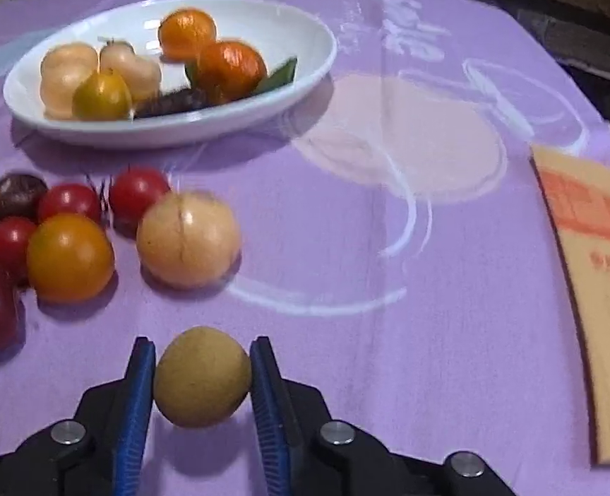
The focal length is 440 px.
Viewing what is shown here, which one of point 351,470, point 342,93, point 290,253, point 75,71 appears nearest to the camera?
point 351,470

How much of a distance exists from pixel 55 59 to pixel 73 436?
0.996 feet

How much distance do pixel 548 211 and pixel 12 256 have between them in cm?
30.3

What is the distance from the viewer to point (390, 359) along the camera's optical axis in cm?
17.4

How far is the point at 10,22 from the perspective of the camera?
0.493 m

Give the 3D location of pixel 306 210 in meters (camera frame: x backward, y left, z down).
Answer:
(-0.228, -0.001, -0.020)

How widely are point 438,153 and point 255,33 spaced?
0.205m

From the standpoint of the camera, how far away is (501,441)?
5.96 inches

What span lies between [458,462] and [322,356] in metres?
0.104

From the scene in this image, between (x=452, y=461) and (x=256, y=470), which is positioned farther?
(x=256, y=470)

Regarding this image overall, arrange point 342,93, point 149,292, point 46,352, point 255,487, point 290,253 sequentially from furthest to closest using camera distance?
point 342,93
point 290,253
point 149,292
point 46,352
point 255,487

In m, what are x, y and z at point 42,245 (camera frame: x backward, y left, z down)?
(-0.155, 0.107, -0.001)

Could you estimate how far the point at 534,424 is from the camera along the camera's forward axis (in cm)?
15.6

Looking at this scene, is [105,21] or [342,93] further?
[105,21]

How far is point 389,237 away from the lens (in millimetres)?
220

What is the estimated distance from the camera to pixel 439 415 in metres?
0.158

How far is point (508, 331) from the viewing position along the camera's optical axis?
0.187 metres

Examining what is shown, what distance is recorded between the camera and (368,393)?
162mm

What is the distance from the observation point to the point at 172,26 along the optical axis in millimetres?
307

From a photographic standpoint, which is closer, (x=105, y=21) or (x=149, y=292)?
(x=149, y=292)

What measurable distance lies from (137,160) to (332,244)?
131 millimetres

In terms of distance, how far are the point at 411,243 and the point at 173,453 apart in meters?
0.149

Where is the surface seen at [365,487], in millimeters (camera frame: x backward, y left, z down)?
(-64, -12, 39)
